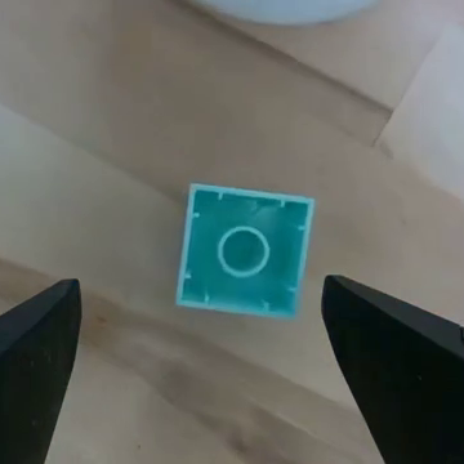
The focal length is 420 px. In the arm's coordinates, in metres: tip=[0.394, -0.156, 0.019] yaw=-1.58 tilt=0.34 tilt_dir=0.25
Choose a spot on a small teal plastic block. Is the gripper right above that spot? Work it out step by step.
Small teal plastic block: at (246, 224)
Where the gripper would land: (212, 300)
Error right in the image ≈ 0.009 m
Error up in the image ≈ 0.020 m
Image right, in the arm's axes = (cos(yaw), sin(yaw)) = (cos(-1.58), sin(-1.58)) = (-0.009, -1.000)
Image up, in the arm's axes = (-sin(yaw), cos(yaw)) = (1.000, -0.009)
Move = error right · image right + error up · image up = 0.009 · (-0.009, -1.000) + 0.020 · (1.000, -0.009) = (0.020, -0.009) m
Goal = tip + move = (0.394, -0.156) + (0.020, -0.009) = (0.414, -0.165) m
Distance to move = √(0.020² + (-0.009)²) = 0.022 m
Lined up (within 0.02 m)? 0.022 ≥ 0.02, so no
